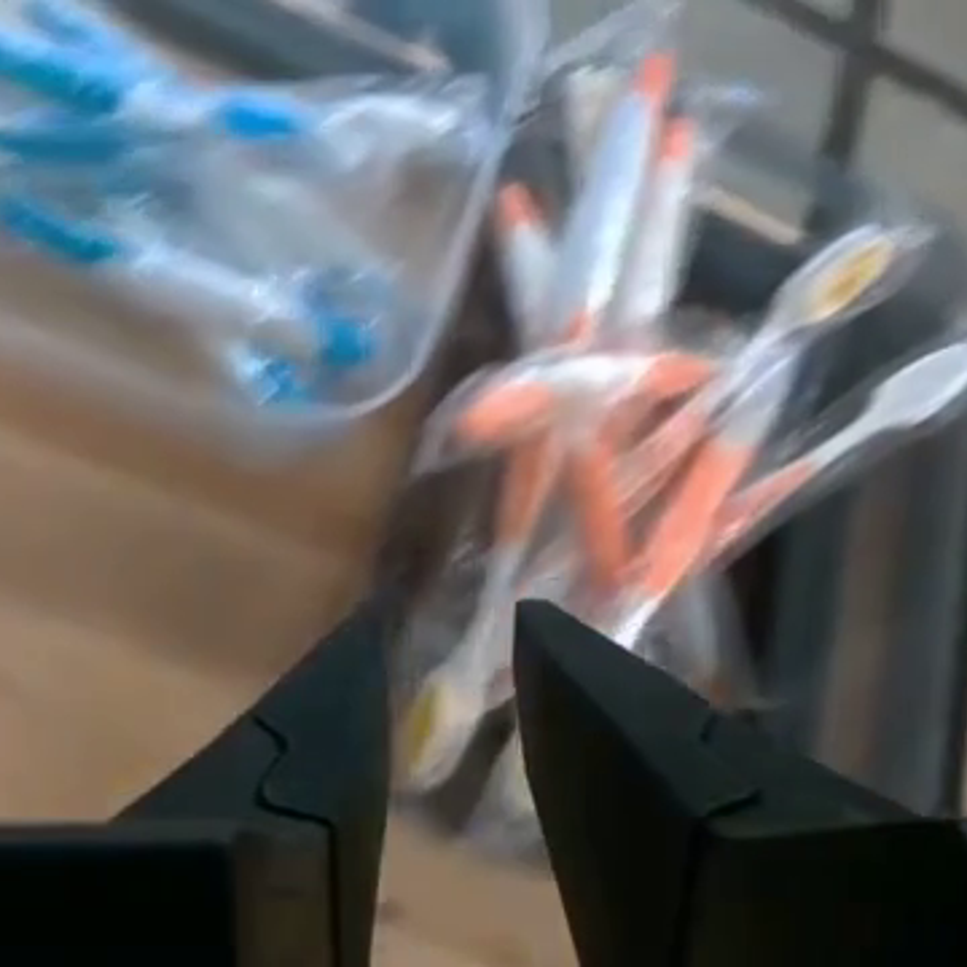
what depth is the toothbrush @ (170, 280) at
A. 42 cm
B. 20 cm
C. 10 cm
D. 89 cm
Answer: B.
